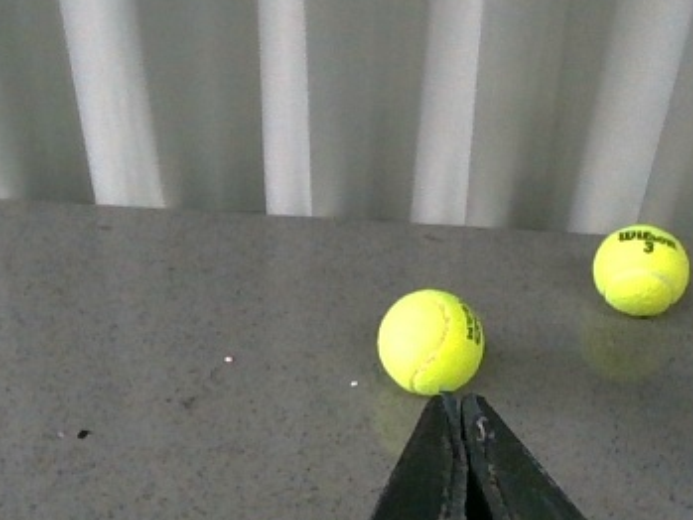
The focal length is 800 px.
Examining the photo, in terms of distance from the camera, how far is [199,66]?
68.7 cm

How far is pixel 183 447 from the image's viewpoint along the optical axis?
0.472 metres

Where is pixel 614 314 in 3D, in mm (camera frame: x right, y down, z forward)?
(208, 42, 609)

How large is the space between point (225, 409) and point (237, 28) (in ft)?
1.071

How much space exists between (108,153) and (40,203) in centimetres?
8.5

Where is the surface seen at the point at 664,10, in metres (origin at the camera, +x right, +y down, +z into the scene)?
(0.244, -0.191, 0.598)

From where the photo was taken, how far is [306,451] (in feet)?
1.549

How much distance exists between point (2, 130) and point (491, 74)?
0.431m

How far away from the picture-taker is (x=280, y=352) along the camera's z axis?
1.816 ft

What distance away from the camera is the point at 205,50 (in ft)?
2.228

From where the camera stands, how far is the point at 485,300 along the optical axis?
619 millimetres

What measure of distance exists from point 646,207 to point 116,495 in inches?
19.66

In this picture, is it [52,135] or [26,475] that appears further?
[52,135]

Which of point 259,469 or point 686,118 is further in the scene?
point 686,118

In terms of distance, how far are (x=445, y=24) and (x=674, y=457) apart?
362mm

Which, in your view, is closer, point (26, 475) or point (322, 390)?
point (26, 475)

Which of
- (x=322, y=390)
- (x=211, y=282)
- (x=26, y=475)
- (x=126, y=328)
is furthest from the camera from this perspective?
(x=211, y=282)

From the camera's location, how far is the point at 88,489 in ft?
1.453

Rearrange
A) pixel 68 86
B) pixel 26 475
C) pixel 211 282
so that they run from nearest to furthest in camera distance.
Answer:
pixel 26 475
pixel 211 282
pixel 68 86

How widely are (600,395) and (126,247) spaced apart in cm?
39.8

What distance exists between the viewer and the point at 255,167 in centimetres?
73.1

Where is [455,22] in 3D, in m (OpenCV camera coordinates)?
(0.086, -0.186, 0.619)

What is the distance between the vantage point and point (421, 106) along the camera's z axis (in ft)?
2.205
